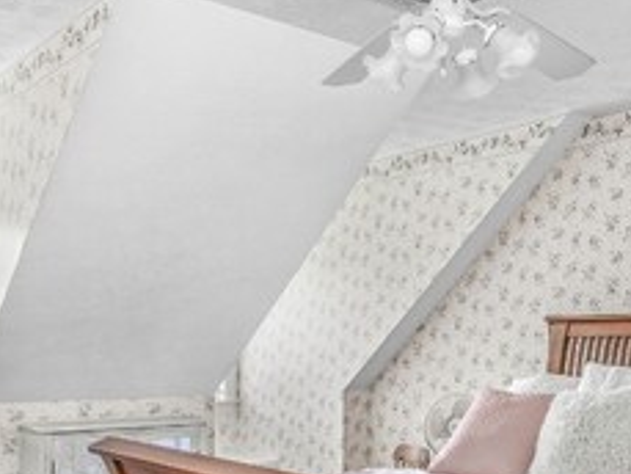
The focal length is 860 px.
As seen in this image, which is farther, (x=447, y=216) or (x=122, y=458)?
(x=447, y=216)

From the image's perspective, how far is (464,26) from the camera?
2104 millimetres

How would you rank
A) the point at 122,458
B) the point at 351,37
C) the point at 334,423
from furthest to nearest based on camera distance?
1. the point at 334,423
2. the point at 351,37
3. the point at 122,458

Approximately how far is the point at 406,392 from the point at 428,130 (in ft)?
4.80

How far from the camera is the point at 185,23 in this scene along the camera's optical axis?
10.2 feet

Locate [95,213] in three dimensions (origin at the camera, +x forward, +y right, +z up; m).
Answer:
(3.60, -0.86, 0.07)

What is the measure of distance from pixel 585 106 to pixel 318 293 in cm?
204

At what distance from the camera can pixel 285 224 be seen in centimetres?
416

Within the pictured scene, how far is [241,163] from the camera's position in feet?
12.4

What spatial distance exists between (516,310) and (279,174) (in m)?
1.38

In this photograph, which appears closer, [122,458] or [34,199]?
[122,458]

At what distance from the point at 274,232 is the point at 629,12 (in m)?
1.92

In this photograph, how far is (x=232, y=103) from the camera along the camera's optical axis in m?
3.48

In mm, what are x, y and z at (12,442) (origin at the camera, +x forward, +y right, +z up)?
(4172, -1418, -985)

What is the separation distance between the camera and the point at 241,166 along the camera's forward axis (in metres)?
3.79

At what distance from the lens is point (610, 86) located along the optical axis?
363 centimetres

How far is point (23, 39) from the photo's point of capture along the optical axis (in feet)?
11.1

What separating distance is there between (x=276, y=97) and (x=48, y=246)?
1.09m

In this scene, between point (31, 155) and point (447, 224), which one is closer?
point (31, 155)

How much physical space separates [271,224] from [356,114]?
69 cm

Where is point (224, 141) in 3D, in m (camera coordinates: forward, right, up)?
(3.63, -0.35, 0.37)

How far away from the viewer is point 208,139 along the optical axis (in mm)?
3579

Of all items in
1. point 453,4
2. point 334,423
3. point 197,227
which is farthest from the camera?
point 334,423
